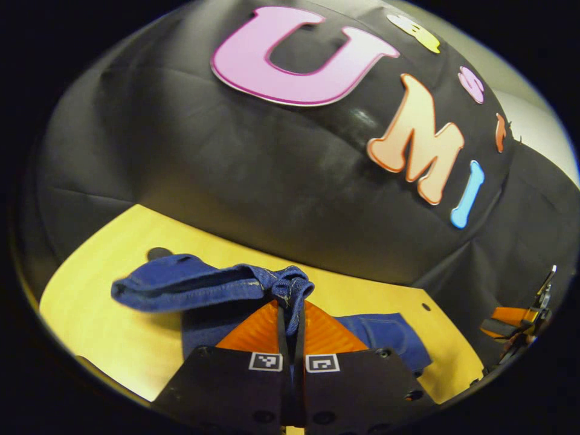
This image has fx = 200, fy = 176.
As seen in the photo, which lies farther from the camera: the spot at (345,310) or the spot at (394,130)?
=> I think the spot at (345,310).
As seen in the photo, which lies farther from the camera: the spot at (258,347) or the black cloth wall at (272,169)?
=> I think the black cloth wall at (272,169).
As seen in the photo, which lies farther from the camera: the spot at (252,216) or the spot at (458,212)?
=> I think the spot at (458,212).
As seen in the photo, which lies farther from the camera: the spot at (402,227) or the spot at (180,158)?
=> I think the spot at (402,227).
Estimate the true distance between the spot at (458,212) and the black cloth wall at (272,169).
=> Close to 633 mm.
What is the Euclidean distance between the spot at (394,130) and the spot at (180,158)?
=> ~436 mm
